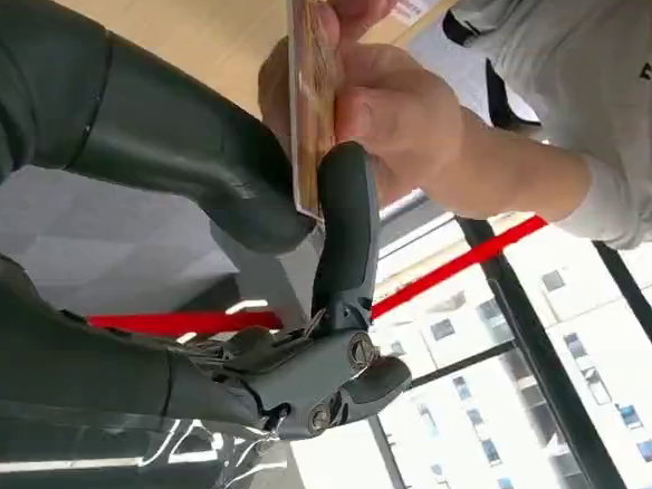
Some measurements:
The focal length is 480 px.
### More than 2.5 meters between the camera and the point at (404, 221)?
Yes

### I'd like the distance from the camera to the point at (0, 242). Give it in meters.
2.04

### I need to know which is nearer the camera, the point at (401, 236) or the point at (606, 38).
point at (606, 38)

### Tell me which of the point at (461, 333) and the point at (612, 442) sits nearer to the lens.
point at (612, 442)

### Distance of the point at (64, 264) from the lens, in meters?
2.40

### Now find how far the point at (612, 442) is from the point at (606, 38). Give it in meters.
3.03

